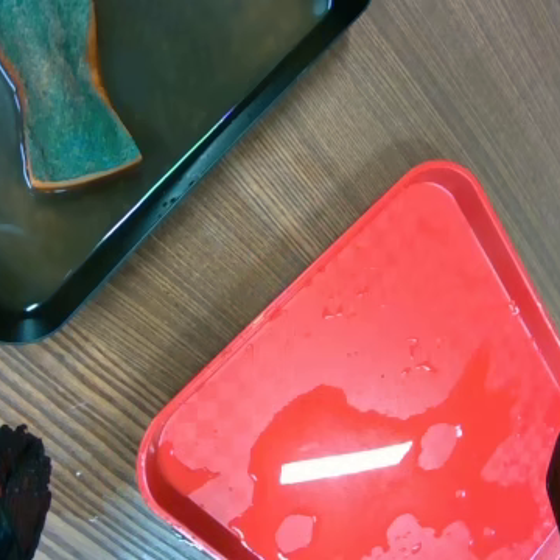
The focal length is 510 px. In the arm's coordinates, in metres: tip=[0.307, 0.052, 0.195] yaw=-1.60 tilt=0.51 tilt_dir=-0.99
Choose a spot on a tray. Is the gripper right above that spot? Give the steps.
Tray: pixel (8, 251)
Going straight down, the gripper lands at: (139, 283)
Gap right in the picture ≈ -0.062 m
Gap up in the picture ≈ 0.021 m
Picture right, in the arm's axes = (cos(yaw), sin(yaw)) = (cos(-1.60), sin(-1.60)) = (-0.029, -1.000)
Picture up, in the arm's axes = (-sin(yaw), cos(yaw)) = (1.000, -0.029)
Move = gap right × picture right + gap up × picture up = -0.062 × (-0.029, -1.000) + 0.021 × (1.000, -0.029) = (0.023, 0.061) m
Goal = tip + move = (0.307, 0.052) + (0.023, 0.061) = (0.330, 0.113) m
Length of the move = √(0.023² + 0.061²) = 0.065 m
Lined up (within 0.02 m)? 0.065 ≥ 0.02, so no
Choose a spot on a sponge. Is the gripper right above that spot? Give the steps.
Sponge: pixel (39, 31)
Going straight down, the gripper lands at: (139, 283)
Gap right in the picture ≈ -0.040 m
Gap up in the picture ≈ 0.117 m
Picture right, in the arm's axes = (cos(yaw), sin(yaw)) = (cos(-1.60), sin(-1.60)) = (-0.029, -1.000)
Picture up, in the arm's axes = (-sin(yaw), cos(yaw)) = (1.000, -0.029)
Move = gap right × picture right + gap up × picture up = -0.040 × (-0.029, -1.000) + 0.117 × (1.000, -0.029) = (0.118, 0.037) m
Goal = tip + move = (0.307, 0.052) + (0.118, 0.037) = (0.425, 0.089) m
Length of the move = √(0.118² + 0.037²) = 0.124 m
Lined up (within 0.02 m)? 0.124 ≥ 0.02, so no
